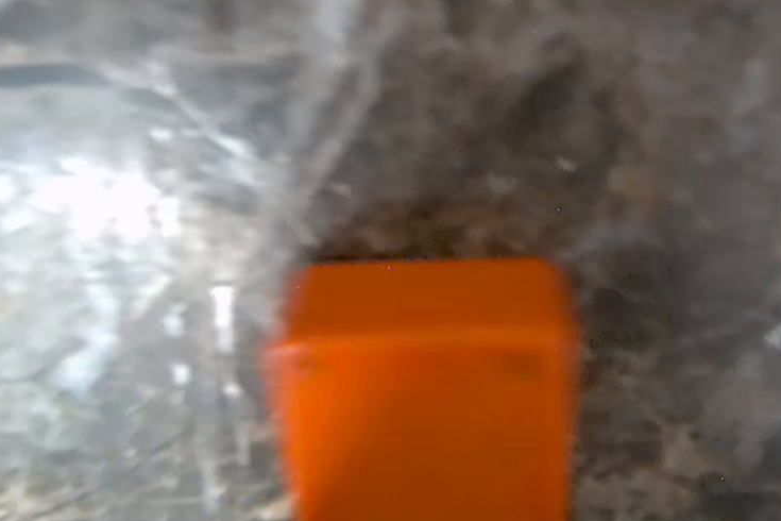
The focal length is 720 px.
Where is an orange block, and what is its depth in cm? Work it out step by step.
Pixel: (425, 358)
Edges: (295, 520), (567, 520)
Size in pixels = 567 - 295 = 272 px
Actual size: about 2.9 cm
Depth = focal length * actual size / size in pixels = 720 * 2.9 / 272 = 7.7 cm
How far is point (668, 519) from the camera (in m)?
0.094
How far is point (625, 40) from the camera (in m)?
0.071
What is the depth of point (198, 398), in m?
0.088
